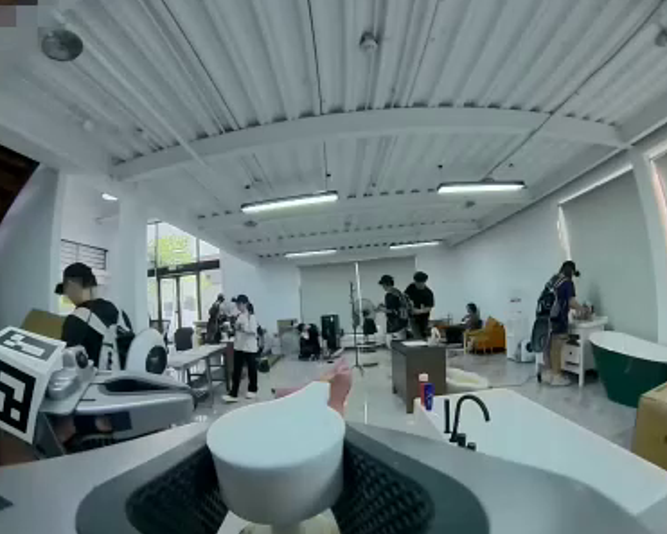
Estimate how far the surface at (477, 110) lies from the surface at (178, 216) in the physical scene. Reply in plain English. My estimate is 374 cm.
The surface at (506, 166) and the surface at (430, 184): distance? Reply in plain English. Roughly 106 cm.
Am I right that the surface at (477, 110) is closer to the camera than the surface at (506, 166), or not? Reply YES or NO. YES
